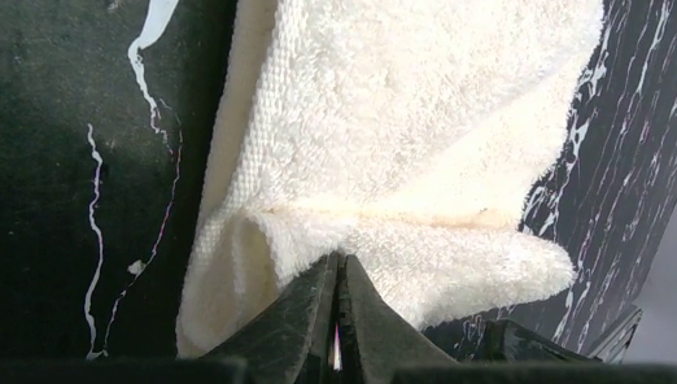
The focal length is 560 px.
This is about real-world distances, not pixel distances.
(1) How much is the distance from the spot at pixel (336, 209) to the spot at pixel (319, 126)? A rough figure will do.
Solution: roughly 1 inch
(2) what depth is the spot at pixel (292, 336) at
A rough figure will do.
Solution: roughly 4 inches
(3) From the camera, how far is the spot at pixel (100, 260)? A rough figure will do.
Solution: roughly 4 inches
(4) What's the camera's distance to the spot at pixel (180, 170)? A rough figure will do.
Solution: roughly 4 inches
